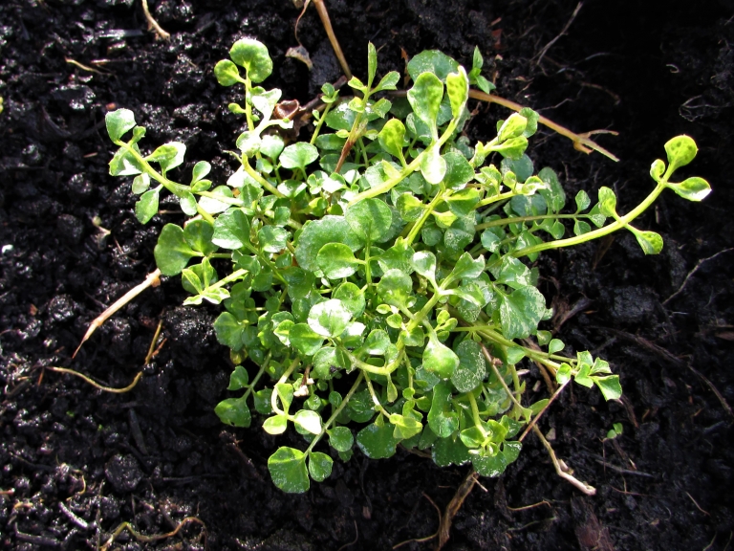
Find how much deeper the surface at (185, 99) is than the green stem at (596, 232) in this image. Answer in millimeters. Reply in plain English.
Along the optical axis, the surface at (185, 99) is offset behind the green stem at (596, 232) by 41 millimeters.
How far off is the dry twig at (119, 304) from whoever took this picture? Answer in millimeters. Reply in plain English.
Along the camera's viewing axis, the dry twig at (119, 304) is 175 millimeters out.
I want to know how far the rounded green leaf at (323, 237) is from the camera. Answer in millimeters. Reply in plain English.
As far as I can tell, the rounded green leaf at (323, 237) is 145 millimeters from the camera.
